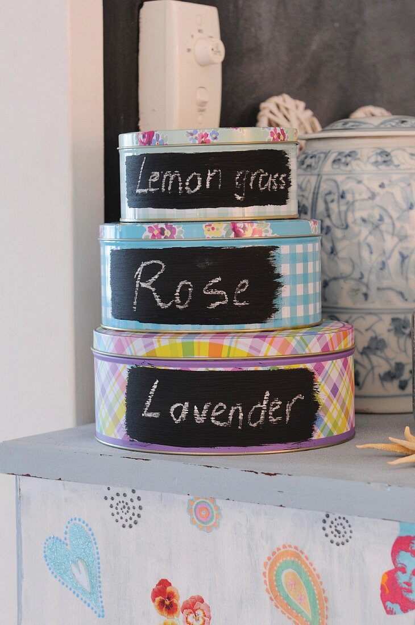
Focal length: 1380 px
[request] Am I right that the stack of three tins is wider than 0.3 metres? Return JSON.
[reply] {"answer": false}
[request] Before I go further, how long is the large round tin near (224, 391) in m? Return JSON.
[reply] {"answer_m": 0.199}
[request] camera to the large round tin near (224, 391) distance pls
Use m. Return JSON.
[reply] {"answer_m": 1.054}
